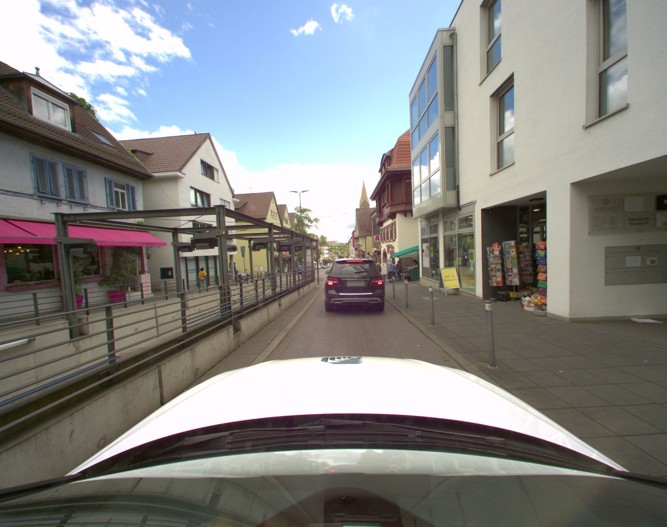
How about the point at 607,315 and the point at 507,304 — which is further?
the point at 507,304

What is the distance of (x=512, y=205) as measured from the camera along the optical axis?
27.6 ft

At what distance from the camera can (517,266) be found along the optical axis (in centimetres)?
805

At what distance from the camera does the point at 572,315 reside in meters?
5.40

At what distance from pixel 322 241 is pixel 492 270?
15.8 m

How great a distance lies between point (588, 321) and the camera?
17.2 ft

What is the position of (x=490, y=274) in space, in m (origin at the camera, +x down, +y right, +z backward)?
(0.40, 5.00, -8.20)

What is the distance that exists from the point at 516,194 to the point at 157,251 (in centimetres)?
2149

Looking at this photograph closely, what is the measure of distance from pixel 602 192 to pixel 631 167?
44.4 inches

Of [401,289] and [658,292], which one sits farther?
[401,289]

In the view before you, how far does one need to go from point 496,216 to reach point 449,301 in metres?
3.28

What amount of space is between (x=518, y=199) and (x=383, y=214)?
20407 mm

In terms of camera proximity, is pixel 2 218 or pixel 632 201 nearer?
pixel 632 201

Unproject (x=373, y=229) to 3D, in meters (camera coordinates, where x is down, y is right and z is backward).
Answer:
(-6.96, 7.57, -54.00)

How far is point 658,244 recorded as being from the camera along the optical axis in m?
5.28

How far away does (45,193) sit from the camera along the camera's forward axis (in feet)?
33.5

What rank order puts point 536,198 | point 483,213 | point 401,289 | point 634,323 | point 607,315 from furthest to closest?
point 401,289
point 483,213
point 536,198
point 607,315
point 634,323

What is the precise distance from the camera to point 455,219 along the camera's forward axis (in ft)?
33.9

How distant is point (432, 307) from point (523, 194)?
3979 millimetres

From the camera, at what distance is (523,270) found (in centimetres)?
824

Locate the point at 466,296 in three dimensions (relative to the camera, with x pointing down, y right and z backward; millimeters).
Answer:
(1288, 4924, -9549)

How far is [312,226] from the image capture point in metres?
25.6

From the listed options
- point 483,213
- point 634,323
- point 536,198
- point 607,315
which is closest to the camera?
point 634,323
